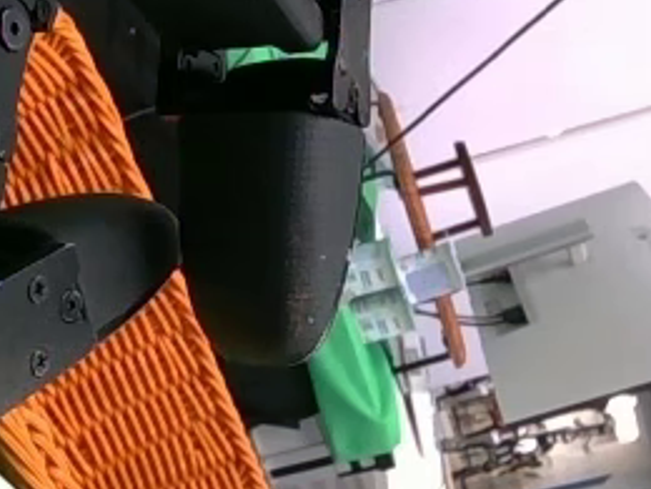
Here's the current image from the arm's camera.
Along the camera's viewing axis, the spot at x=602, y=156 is 83.8 inches out.
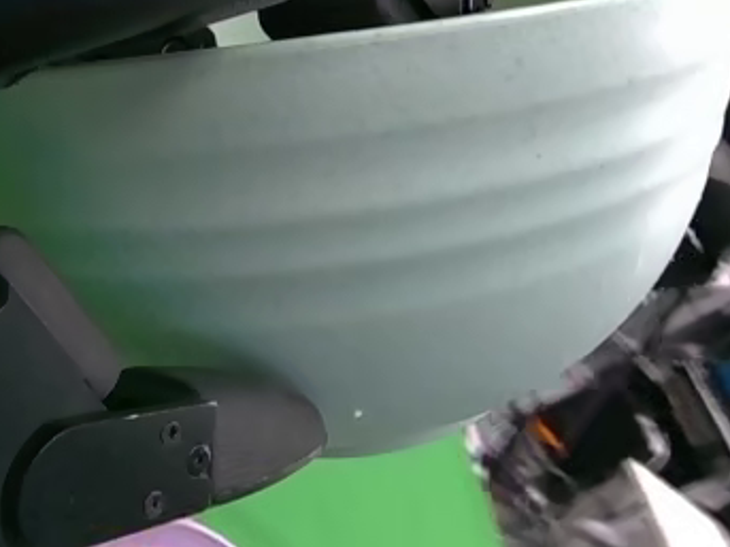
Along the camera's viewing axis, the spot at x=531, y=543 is 105.6 inches out.
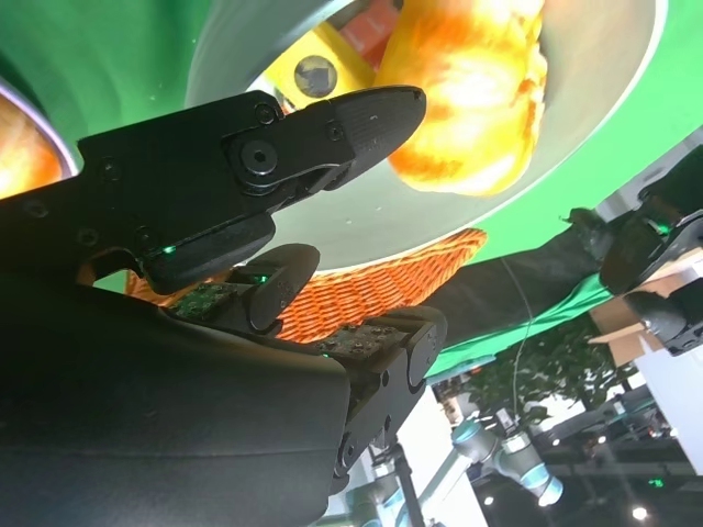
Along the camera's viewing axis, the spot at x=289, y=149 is 3.3 inches out.
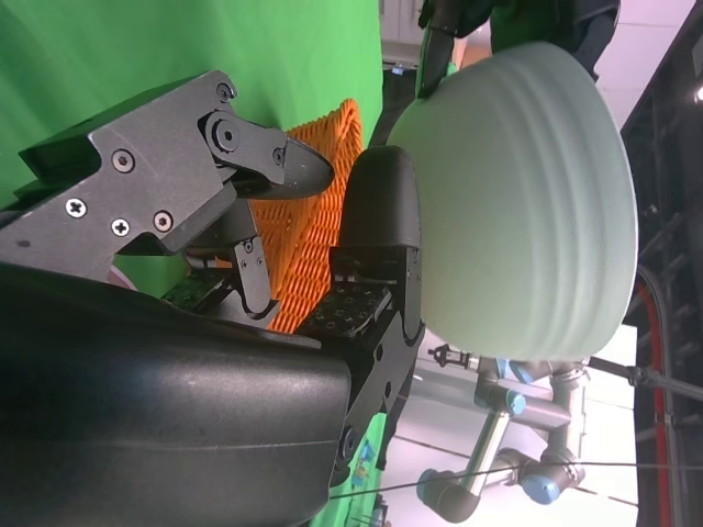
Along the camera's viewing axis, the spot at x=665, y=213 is 157.3 inches out.
